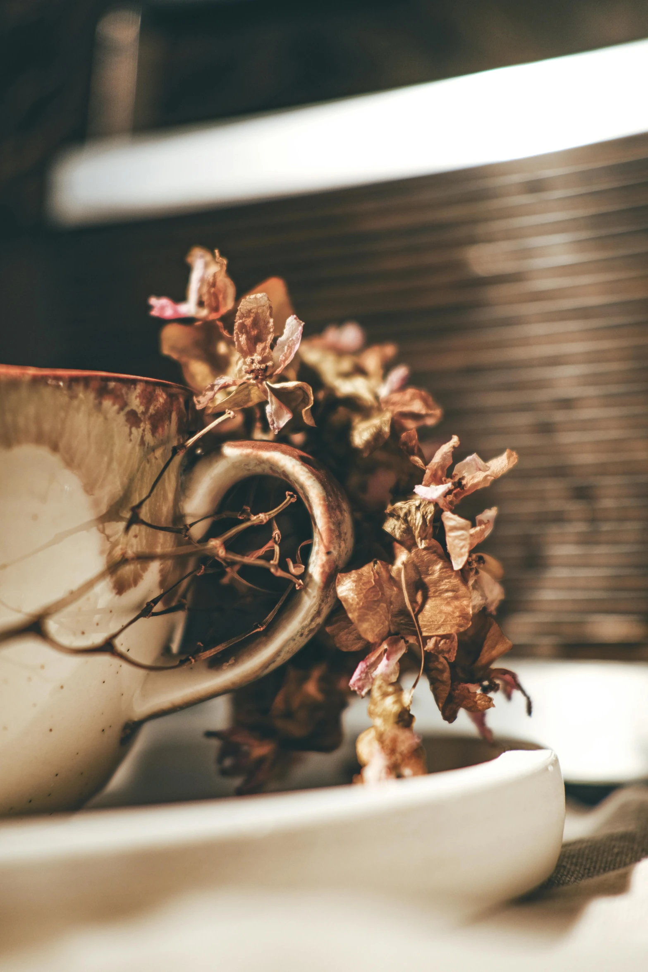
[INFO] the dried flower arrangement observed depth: 17.2 cm
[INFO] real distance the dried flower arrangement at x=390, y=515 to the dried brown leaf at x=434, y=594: 2.0 cm
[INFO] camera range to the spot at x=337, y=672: 20.0 cm
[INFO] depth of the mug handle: 16.6 cm
